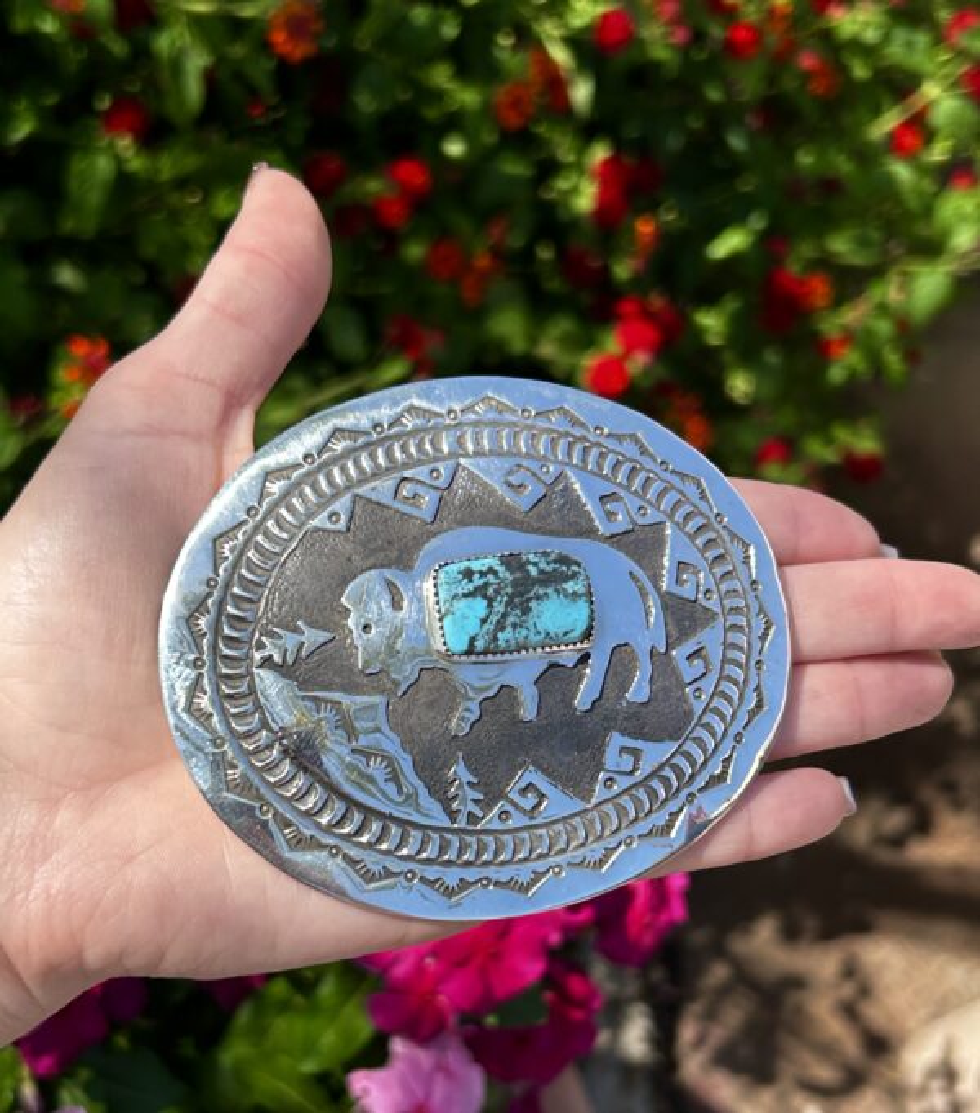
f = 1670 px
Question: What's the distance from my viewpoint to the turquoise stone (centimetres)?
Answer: Approximately 26.9 centimetres.

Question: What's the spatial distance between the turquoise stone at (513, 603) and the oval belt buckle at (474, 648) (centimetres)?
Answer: 1.0 centimetres or so.

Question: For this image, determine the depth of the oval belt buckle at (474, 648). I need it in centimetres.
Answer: It's 27.1 centimetres away.

